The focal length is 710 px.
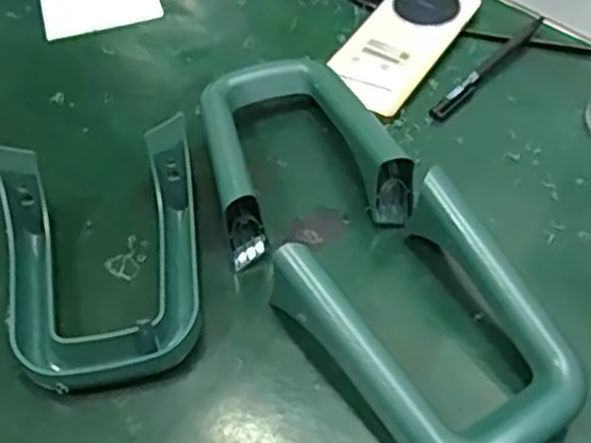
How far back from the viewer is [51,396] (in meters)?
0.418

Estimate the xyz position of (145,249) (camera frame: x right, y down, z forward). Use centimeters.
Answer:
(-10.1, 1.9, 47.4)

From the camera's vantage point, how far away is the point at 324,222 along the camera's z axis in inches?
19.05

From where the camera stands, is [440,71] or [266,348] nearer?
[266,348]

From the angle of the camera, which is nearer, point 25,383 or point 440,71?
point 25,383

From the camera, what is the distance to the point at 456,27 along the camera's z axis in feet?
1.924

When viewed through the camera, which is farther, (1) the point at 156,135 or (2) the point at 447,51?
(2) the point at 447,51

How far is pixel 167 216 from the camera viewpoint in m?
0.475

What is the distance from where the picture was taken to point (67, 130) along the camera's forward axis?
1.800 ft

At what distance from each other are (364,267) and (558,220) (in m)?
0.137

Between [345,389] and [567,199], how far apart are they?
0.207m

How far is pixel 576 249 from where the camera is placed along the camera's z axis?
1.509 feet

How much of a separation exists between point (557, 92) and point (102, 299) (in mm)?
378

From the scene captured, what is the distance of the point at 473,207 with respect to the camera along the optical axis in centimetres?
49.0

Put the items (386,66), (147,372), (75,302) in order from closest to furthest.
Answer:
(147,372) < (75,302) < (386,66)

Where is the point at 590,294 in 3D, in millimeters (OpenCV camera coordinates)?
(184, 45, 440)

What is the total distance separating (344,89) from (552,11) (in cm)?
20.5

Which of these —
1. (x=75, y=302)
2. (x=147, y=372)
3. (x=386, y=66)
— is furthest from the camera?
(x=386, y=66)

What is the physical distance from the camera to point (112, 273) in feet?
1.528

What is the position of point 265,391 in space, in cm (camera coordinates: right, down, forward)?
(-1.7, 9.9, 41.0)

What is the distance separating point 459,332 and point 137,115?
29.8 cm

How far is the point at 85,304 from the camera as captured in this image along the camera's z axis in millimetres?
449

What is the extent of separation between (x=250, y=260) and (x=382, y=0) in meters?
0.285
